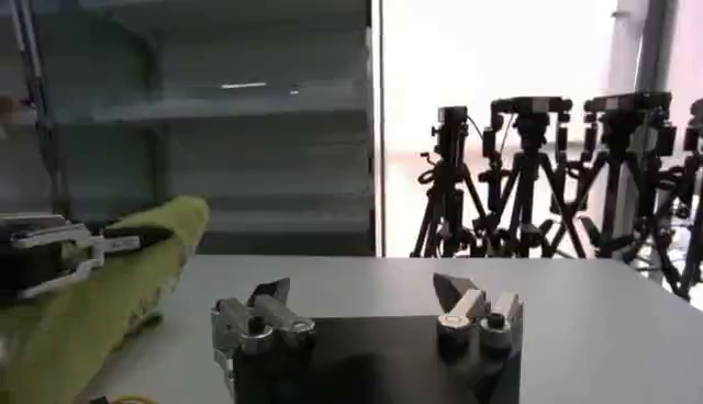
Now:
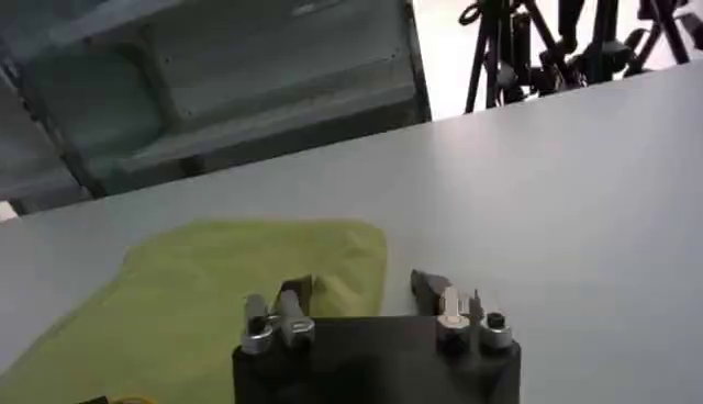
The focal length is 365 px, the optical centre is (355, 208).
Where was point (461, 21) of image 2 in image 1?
[420, 180]
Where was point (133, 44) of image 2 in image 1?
[153, 130]
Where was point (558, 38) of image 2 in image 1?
[488, 212]
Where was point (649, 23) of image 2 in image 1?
[559, 217]
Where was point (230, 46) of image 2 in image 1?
[233, 152]
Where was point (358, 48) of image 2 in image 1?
[337, 180]
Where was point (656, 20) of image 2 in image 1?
[561, 217]
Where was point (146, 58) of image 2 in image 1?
[160, 143]
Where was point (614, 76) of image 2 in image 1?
[530, 252]
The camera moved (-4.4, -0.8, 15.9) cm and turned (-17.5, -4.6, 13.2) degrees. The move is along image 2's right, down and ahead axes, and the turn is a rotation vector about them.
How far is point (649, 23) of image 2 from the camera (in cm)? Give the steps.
Match in image 1: (559, 217)
Lens distortion: small
With the camera's turn undone = (559, 217) rotated by (17.5, 4.6, -13.2) degrees = (596, 44)
Shift in x = 596 - 649 = -53 px
Pixels from centre = 596 - 355 = 241 px
Depth = (focal length · move right - pixels from centre · move ahead) / shift = (365 · (-4.4) - 241 · 15.9) / (-53) = (-1606 - 3831.9) / (-53) = -5437.9 / (-53) = 102.6 cm
